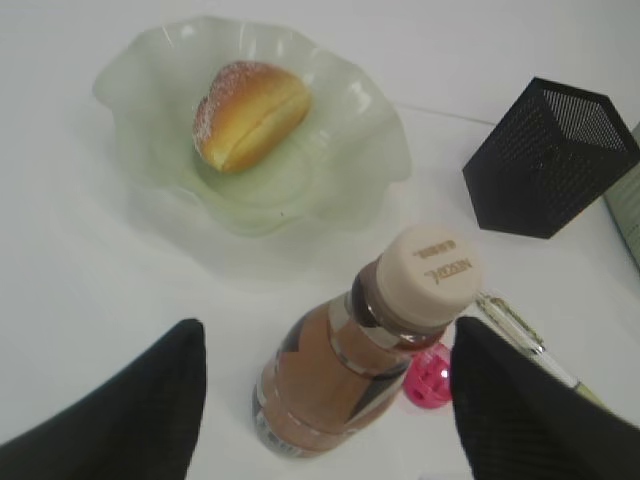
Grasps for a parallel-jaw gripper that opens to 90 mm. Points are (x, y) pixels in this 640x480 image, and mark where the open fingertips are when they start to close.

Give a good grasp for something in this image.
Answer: [[326, 263], [451, 377]]

